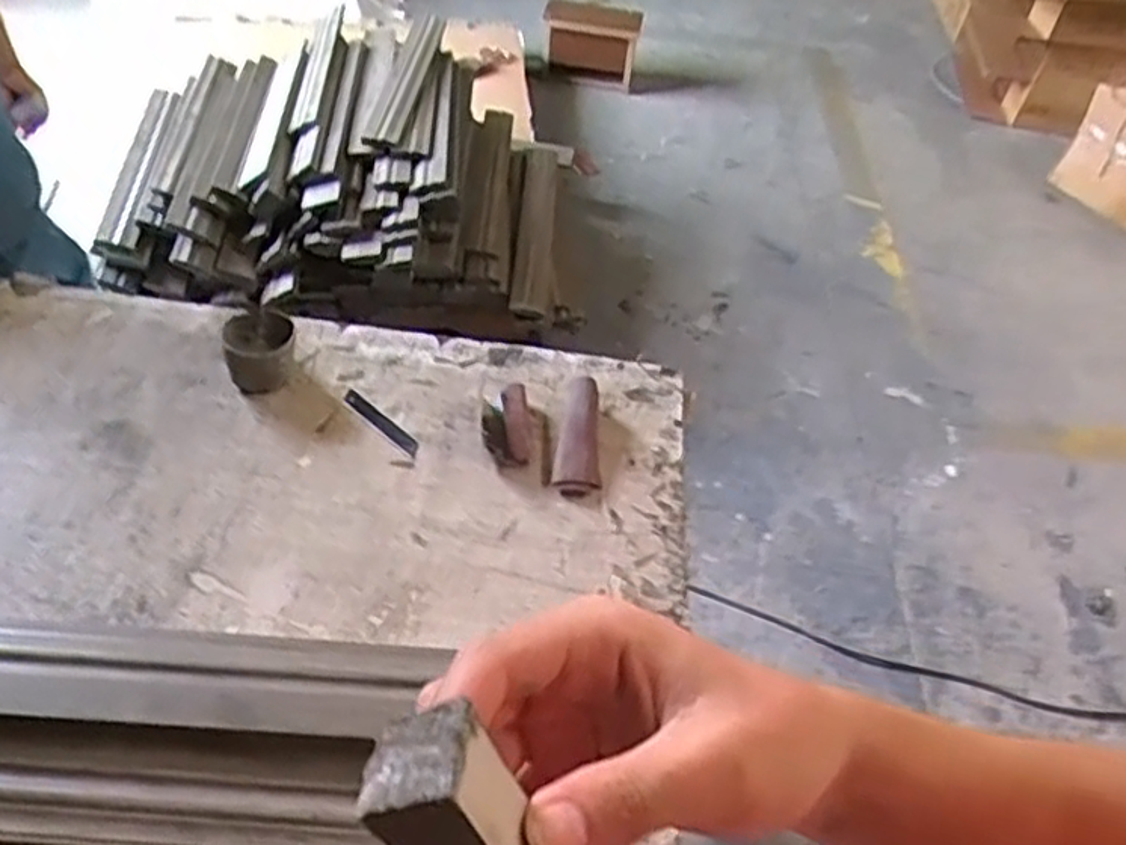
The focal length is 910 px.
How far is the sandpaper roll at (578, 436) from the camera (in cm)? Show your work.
Edges: (576, 375), (576, 497)
Real size ≈ 11.2 cm
Size in pixels = 497 - 375 = 122 px
Depth = focal length * real size / size in pixels = 910 * 11.2 / 122 = 83.5 cm
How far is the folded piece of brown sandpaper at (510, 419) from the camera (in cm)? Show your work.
Edges: (512, 383), (511, 467)
Real size ≈ 7.8 cm
Size in pixels = sqrt((512 - 511)^2 + (467 - 383)^2) = 84 px
Depth = focal length * real size / size in pixels = 910 * 7.8 / 84 = 84.5 cm
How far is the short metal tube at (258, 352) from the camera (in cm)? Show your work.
Edges: (258, 309), (258, 395)
Real size ≈ 8.0 cm
Size in pixels = 395 - 309 = 86 px
Depth = focal length * real size / size in pixels = 910 * 8.0 / 86 = 84.7 cm
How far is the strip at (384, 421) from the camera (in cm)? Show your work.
Edges: (345, 394), (417, 452)
Real size ≈ 8.7 cm
Size in pixels = sqrt((417 - 345)^2 + (452 - 394)^2) = 92 px
Depth = focal length * real size / size in pixels = 910 * 8.7 / 92 = 86.1 cm
